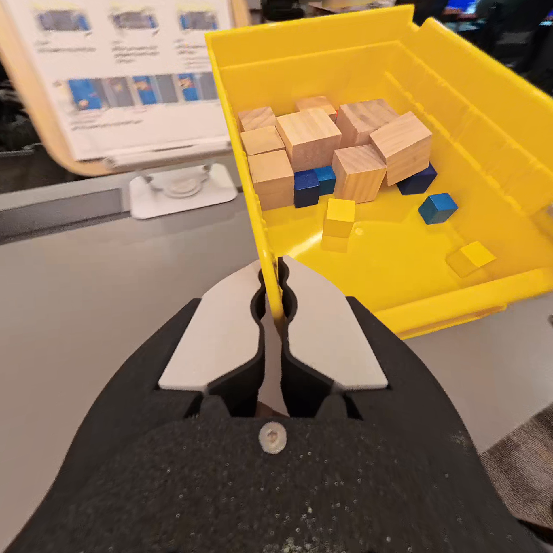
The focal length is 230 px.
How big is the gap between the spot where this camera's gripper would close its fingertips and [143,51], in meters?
0.427

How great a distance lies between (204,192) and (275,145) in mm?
352

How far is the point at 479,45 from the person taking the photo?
2.363m

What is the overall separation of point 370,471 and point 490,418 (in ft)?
1.217

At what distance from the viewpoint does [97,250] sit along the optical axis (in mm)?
428

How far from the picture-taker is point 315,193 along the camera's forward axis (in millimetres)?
232

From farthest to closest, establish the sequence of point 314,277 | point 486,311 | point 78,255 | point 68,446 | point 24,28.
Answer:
point 78,255 > point 24,28 > point 68,446 > point 486,311 > point 314,277

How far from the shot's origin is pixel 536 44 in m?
2.524

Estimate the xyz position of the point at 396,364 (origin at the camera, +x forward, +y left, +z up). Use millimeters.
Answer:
(68, -35, -26)

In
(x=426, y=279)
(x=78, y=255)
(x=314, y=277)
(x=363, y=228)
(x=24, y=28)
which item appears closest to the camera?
(x=314, y=277)

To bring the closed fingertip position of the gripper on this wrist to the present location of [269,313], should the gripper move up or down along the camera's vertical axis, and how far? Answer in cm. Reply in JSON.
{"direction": "down", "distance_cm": 6.7}

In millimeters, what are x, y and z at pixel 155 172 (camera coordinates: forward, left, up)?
(582, 305, 261)

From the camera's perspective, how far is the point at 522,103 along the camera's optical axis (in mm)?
164

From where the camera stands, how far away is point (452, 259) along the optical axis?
208mm

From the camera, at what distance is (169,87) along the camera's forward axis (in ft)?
1.203

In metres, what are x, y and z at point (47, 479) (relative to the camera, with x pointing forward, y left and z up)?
(0.242, 0.239, -0.211)

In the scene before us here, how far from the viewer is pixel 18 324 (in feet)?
1.113

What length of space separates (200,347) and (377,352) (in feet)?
0.182

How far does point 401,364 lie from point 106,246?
517 millimetres

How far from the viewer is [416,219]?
9.24 inches

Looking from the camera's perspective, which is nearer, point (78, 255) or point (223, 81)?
point (223, 81)

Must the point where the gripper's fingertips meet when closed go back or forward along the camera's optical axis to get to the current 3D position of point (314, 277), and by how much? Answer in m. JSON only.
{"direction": "back", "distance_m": 0.037}

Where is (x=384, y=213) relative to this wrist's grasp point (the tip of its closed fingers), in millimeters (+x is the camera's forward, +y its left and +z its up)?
(96, -113, 55)

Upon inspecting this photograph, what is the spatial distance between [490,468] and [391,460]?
4.000 ft

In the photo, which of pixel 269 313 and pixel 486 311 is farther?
pixel 269 313

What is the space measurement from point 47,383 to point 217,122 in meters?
0.459

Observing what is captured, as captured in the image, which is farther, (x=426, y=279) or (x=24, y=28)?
(x=24, y=28)
